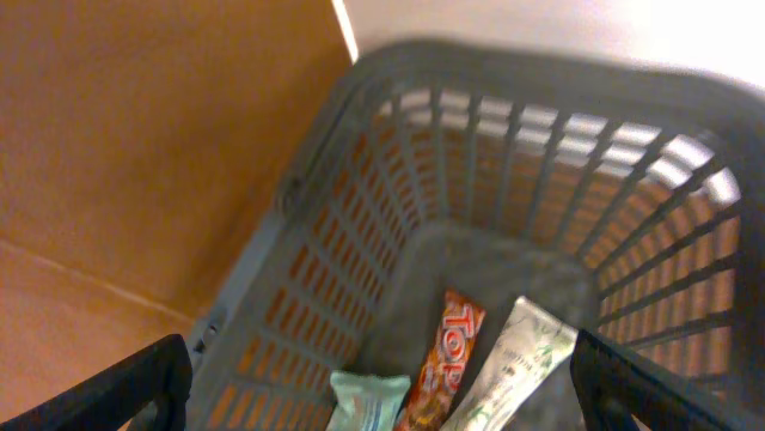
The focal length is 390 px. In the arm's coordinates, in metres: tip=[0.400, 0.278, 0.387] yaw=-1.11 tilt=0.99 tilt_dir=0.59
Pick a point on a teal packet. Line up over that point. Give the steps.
Teal packet: at (371, 394)
Where the gripper would land: (445, 417)
Error right in the image ≈ -0.073 m
Error up in the image ≈ 0.020 m
Image right, in the arm's axes = (cos(yaw), sin(yaw)) = (cos(-1.11), sin(-1.11)) = (0.445, -0.896)
Image up, in the arm's axes = (-sin(yaw), cos(yaw)) = (0.896, 0.445)
Move = error right · image right + error up · image up = -0.073 · (0.445, -0.896) + 0.020 · (0.896, 0.445) = (-0.015, 0.074) m
Goal = tip + move = (0.400, 0.278) + (-0.015, 0.074) = (0.385, 0.352) m
Length of the move = √((-0.015)² + 0.074²) = 0.076 m
Lined up already (within 0.02 m)? 0.076 ≥ 0.02, so no
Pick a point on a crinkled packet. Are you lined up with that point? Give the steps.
Crinkled packet: at (421, 411)
Where the gripper would land: (445, 417)
Error right in the image ≈ -0.024 m
Error up in the image ≈ 0.006 m
Image right, in the arm's axes = (cos(yaw), sin(yaw)) = (cos(-1.11), sin(-1.11)) = (0.445, -0.896)
Image up, in the arm's axes = (-sin(yaw), cos(yaw)) = (0.896, 0.445)
Move = error right · image right + error up · image up = -0.024 · (0.445, -0.896) + 0.006 · (0.896, 0.445) = (-0.005, 0.024) m
Goal = tip + move = (0.400, 0.278) + (-0.005, 0.024) = (0.395, 0.302) m
Length of the move = √((-0.005)² + 0.024²) = 0.025 m
Lined up (within 0.02 m)? 0.025 ≥ 0.02, so no
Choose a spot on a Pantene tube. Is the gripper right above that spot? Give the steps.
Pantene tube: at (538, 339)
Where the gripper would land: (445, 417)
Error right in the image ≈ 0.101 m
Error up in the image ≈ 0.073 m
Image right, in the arm's axes = (cos(yaw), sin(yaw)) = (cos(-1.11), sin(-1.11)) = (0.445, -0.896)
Image up, in the arm's axes = (-sin(yaw), cos(yaw)) = (0.896, 0.445)
Move = error right · image right + error up · image up = 0.101 · (0.445, -0.896) + 0.073 · (0.896, 0.445) = (0.110, -0.058) m
Goal = tip + move = (0.400, 0.278) + (0.110, -0.058) = (0.510, 0.220) m
Length of the move = √(0.110² + (-0.058)²) = 0.124 m
Lined up (within 0.02 m)? 0.124 ≥ 0.02, so no
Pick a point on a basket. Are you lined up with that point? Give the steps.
Basket: at (506, 175)
Where the gripper would land: (445, 417)
Error right in the image ≈ 0.079 m
Error up in the image ≈ 0.213 m
Image right, in the arm's axes = (cos(yaw), sin(yaw)) = (cos(-1.11), sin(-1.11)) = (0.445, -0.896)
Image up, in the arm's axes = (-sin(yaw), cos(yaw)) = (0.896, 0.445)
Move = error right · image right + error up · image up = 0.079 · (0.445, -0.896) + 0.213 · (0.896, 0.445) = (0.226, 0.024) m
Goal = tip + move = (0.400, 0.278) + (0.226, 0.024) = (0.626, 0.302) m
Length of the move = √(0.226² + 0.024²) = 0.227 m
Lined up (within 0.02 m)? 0.227 ≥ 0.02, so no
